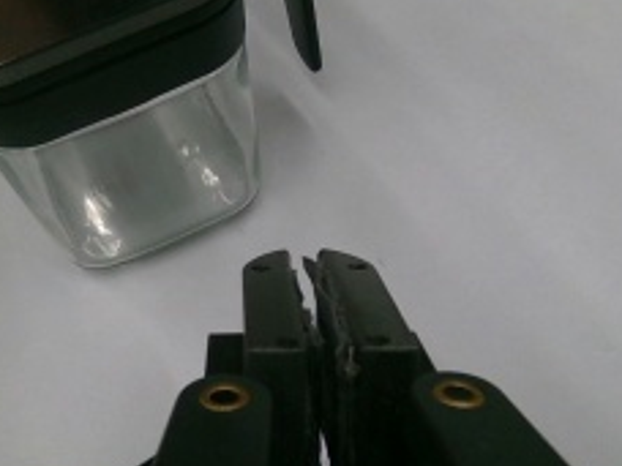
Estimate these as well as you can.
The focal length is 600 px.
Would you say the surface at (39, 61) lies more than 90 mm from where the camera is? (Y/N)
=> Y
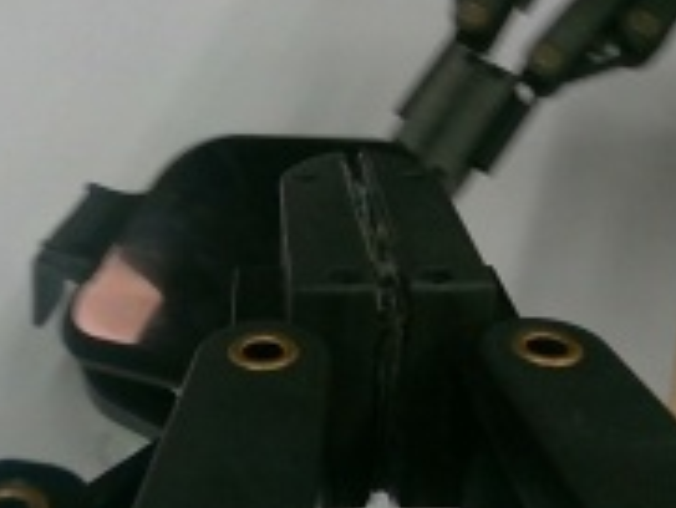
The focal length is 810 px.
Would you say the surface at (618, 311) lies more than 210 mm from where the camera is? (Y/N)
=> Y
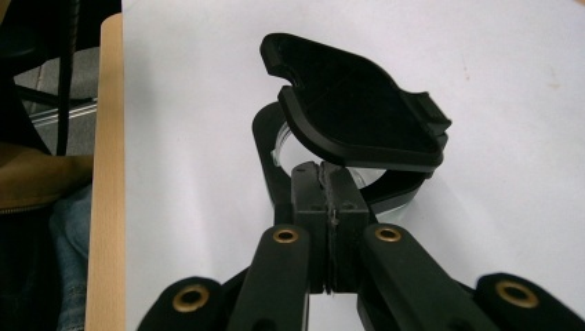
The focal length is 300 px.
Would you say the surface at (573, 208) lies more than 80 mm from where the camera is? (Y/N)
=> Y
